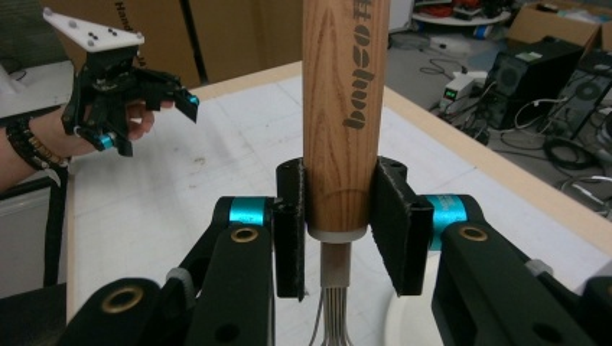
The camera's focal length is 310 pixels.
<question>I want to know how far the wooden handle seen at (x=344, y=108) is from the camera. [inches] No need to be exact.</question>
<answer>About 3 inches from the camera.</answer>
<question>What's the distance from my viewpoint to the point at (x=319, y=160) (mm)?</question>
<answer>About 86 millimeters.</answer>
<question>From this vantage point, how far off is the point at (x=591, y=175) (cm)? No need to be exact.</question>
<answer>Around 136 centimeters.</answer>
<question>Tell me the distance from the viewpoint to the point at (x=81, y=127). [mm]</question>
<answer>It's 333 millimeters away.</answer>
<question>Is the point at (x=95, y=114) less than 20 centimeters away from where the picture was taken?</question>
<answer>No</answer>
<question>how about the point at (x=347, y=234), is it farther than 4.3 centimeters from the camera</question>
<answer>Yes</answer>
